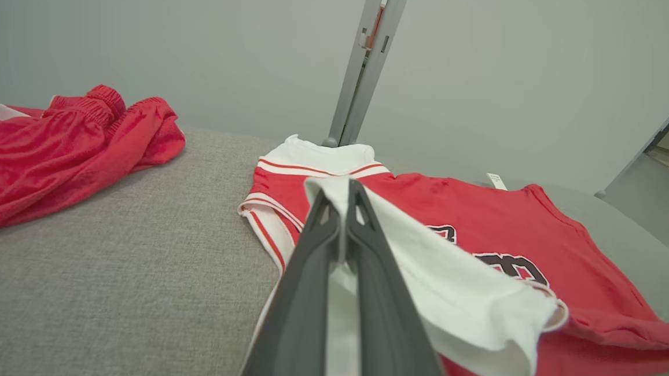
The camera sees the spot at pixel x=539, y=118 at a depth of 75 cm.
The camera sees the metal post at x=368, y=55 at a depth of 60 cm.
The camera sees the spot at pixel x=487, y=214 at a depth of 34 cm.
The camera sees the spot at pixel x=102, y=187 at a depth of 22 cm.
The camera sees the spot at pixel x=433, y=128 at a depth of 73 cm.
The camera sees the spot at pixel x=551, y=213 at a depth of 39 cm.
